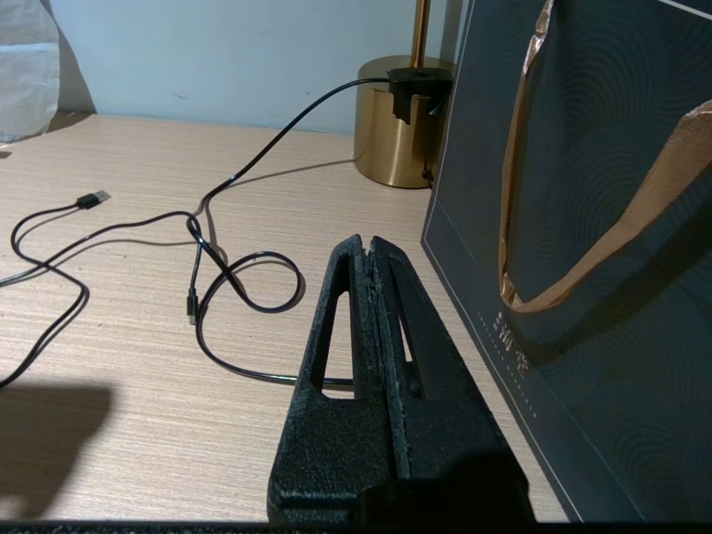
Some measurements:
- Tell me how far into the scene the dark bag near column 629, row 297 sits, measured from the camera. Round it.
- 24 cm.
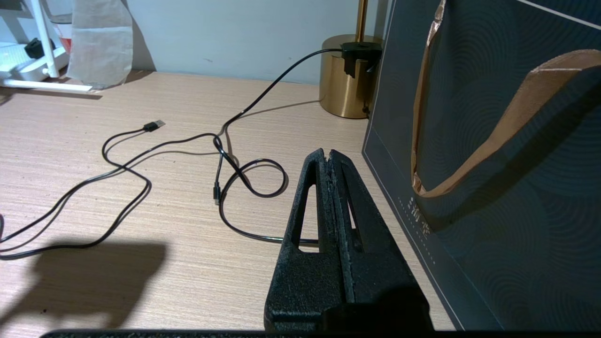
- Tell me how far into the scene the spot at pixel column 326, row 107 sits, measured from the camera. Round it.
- 58 cm.
